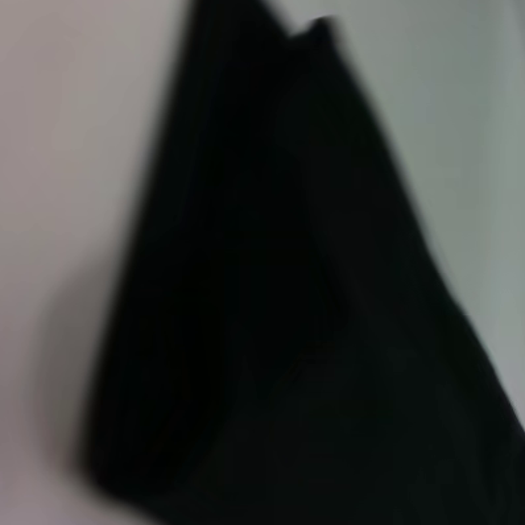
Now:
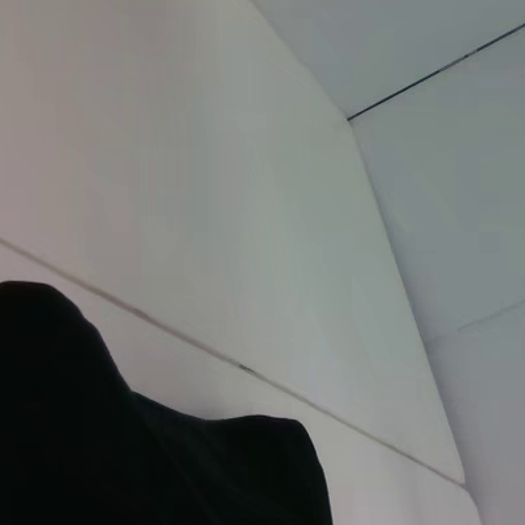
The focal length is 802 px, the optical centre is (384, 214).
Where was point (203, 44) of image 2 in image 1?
[504, 71]
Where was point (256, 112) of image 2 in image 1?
[516, 144]
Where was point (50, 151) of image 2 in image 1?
[428, 99]
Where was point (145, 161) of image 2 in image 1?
[463, 140]
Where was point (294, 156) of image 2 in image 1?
out of view
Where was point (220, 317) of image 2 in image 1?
[473, 289]
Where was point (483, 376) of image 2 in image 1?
out of view
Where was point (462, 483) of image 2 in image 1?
out of view
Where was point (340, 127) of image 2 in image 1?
out of view
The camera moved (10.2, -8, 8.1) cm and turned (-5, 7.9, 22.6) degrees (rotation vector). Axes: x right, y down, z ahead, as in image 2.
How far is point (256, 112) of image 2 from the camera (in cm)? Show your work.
Same point in image 1: (516, 144)
Lens distortion: small
Corrected for the turn = (516, 144) rotated by (5, -7.9, -22.6) degrees = (357, 51)
Parallax in x = 357 - 256 = 101 px
Pixels from centre = 357 - 384 = -27 px
Depth = (focal length * move right - pixels from centre * move ahead) / parallax = (802 * 10.2 - (-27) * 8.1) / 101 = (8180.4 - (-218.7)) / 101 = 8399.1 / 101 = 83.2 cm
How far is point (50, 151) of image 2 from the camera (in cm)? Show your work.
Same point in image 1: (428, 99)
Lens distortion: small
Corrected for the turn = (428, 99) rotated by (5, -7.9, -22.6) degrees = (257, 41)
Parallax in x = 257 - 50 = 207 px
Pixels from centre = 257 - 384 = -127 px
Depth = (focal length * move right - pixels from centre * move ahead) / parallax = (802 * 10.2 - (-127) * 8.1) / 207 = (8180.4 - (-1028.7)) / 207 = 9209.1 / 207 = 44.5 cm
